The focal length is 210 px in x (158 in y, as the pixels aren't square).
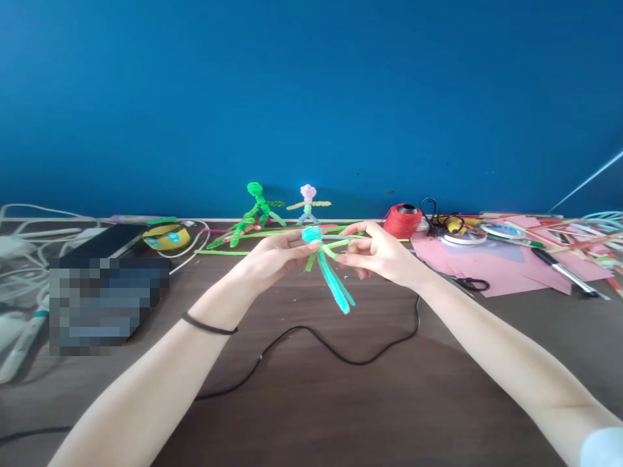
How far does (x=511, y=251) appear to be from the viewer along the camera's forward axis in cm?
40.1

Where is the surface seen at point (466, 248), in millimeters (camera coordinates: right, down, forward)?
(340, 44, 414)

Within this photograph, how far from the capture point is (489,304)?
321 mm

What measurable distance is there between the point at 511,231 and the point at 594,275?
0.574 feet

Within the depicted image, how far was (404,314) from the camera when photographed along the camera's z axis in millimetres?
304

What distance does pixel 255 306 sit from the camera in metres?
0.319

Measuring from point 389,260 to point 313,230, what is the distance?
4.17 inches

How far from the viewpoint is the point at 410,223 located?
0.409 m

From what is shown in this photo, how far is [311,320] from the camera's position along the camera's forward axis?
0.300m

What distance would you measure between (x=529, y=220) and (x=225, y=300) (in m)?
0.696

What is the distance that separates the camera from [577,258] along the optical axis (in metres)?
0.367

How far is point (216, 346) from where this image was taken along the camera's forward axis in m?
0.218

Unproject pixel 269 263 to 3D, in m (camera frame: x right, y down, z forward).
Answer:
(-0.042, 0.043, 0.228)

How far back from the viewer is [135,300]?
34.3 centimetres

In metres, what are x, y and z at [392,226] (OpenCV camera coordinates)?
(0.179, -0.021, 0.434)
